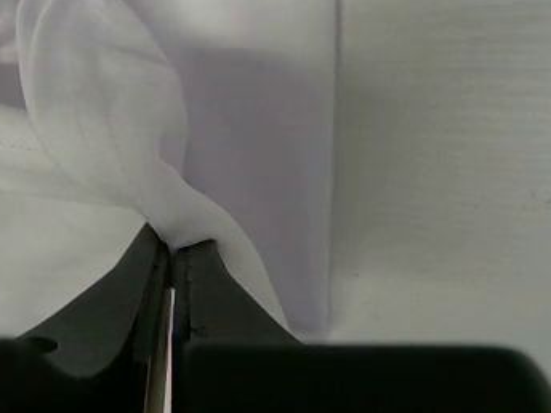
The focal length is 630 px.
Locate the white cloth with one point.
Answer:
(93, 71)

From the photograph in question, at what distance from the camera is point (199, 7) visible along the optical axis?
0.210 metres

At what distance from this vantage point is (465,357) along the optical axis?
0.036m

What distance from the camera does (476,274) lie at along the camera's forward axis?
0.247 meters

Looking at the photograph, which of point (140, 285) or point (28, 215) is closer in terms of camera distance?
point (140, 285)

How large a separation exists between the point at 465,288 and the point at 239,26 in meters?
0.132

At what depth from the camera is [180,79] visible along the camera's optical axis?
225 millimetres

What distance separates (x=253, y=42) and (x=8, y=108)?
87 millimetres

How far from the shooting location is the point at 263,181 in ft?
0.794

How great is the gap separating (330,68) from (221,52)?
0.126 feet

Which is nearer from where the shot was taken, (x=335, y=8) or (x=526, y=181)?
(x=335, y=8)

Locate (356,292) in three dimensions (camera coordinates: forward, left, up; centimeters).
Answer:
(26.2, -3.2, -3.4)

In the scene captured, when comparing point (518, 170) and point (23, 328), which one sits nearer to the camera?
point (518, 170)

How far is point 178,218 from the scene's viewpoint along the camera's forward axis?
0.462ft

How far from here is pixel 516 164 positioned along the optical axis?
222 mm

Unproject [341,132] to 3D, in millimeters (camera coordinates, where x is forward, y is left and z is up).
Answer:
(226, -23, 27)

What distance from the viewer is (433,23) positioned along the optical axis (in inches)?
7.91
